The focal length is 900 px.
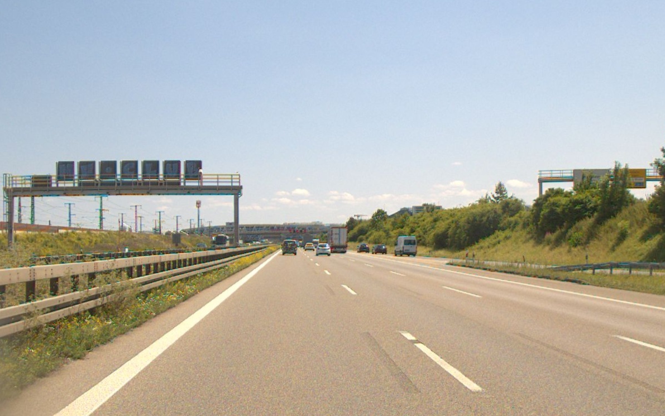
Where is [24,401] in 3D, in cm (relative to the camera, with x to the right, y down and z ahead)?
(-292, 175, 844)

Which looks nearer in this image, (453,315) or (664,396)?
(664,396)

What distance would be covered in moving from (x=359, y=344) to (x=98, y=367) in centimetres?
436

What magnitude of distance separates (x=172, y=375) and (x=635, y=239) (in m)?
66.6

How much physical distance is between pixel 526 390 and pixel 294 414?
282 centimetres

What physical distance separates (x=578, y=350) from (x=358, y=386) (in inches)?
195

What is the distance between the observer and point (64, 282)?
1581 centimetres

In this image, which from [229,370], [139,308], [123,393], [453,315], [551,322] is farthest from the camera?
[453,315]

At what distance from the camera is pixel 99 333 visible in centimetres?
1278

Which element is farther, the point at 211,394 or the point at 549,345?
the point at 549,345

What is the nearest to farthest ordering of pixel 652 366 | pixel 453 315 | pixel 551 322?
pixel 652 366 < pixel 551 322 < pixel 453 315

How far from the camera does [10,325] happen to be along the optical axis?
1040cm

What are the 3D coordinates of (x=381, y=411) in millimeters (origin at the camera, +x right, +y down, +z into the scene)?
(444, 1776, 8199)

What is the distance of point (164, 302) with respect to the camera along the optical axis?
19732 mm

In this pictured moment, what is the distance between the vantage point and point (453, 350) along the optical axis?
509 inches

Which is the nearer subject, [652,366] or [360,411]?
[360,411]

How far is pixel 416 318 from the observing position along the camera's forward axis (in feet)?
61.4

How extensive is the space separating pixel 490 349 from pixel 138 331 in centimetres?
597

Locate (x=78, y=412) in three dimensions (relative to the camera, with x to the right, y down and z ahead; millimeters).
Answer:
(-2271, 1744, 7953)

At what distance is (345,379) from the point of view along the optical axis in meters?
10.1

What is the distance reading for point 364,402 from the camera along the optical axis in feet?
28.8

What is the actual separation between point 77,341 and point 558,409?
6.78 m

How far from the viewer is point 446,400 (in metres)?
8.88
